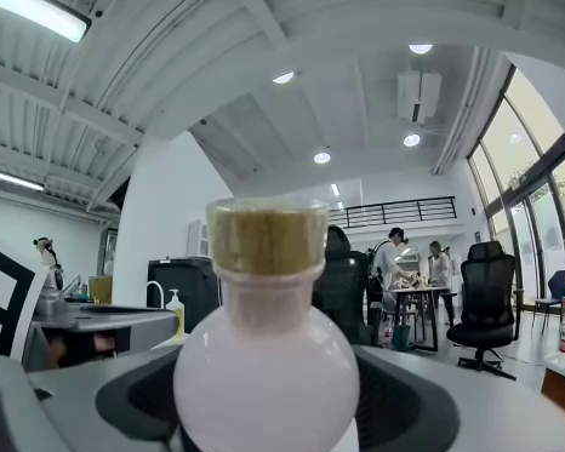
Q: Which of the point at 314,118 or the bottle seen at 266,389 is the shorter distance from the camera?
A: The bottle seen at 266,389.
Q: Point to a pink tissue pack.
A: Pink tissue pack not found.
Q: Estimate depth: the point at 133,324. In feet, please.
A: 0.3ft.
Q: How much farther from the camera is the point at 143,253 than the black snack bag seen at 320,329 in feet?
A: No black snack bag in view.
